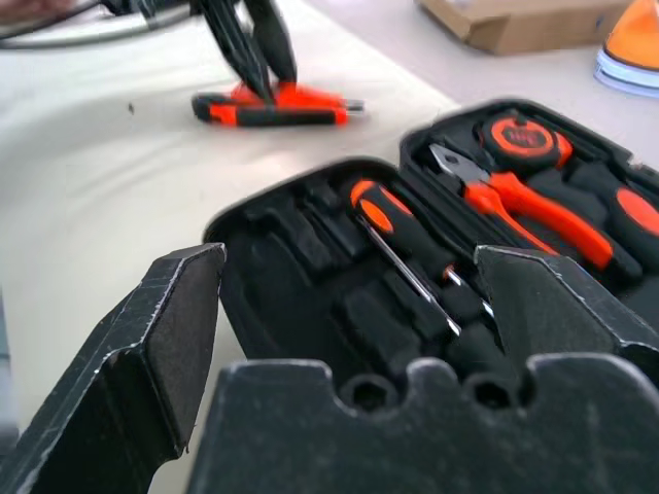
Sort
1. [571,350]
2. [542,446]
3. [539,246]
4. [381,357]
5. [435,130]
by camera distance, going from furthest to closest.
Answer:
[435,130] → [539,246] → [381,357] → [571,350] → [542,446]

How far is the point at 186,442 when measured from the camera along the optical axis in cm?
6.7

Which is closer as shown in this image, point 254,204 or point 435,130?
point 254,204

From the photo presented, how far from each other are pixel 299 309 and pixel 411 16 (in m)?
0.422

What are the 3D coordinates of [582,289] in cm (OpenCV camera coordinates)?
(4.2, 0.7, 6.6)

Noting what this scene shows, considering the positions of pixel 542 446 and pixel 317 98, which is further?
pixel 317 98

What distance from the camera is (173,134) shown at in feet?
1.170

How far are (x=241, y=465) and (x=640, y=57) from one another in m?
0.460

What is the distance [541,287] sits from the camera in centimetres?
7.3

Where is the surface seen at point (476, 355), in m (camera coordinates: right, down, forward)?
(0.073, 0.054, 0.195)

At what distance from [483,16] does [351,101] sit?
0.531ft

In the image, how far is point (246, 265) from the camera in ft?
0.812

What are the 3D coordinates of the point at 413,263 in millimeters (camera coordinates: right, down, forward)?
(52, 11, 239)

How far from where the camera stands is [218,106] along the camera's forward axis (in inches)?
13.58

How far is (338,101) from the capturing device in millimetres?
352

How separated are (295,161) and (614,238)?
22.5cm

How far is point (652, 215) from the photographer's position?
0.816 ft

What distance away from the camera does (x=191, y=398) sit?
7.1 centimetres

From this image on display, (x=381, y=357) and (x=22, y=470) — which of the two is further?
(x=381, y=357)

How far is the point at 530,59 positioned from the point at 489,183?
0.219 metres

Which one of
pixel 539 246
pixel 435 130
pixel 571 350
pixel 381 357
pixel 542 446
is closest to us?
pixel 542 446

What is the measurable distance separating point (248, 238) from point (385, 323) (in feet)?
0.345

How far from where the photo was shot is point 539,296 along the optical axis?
0.074 metres
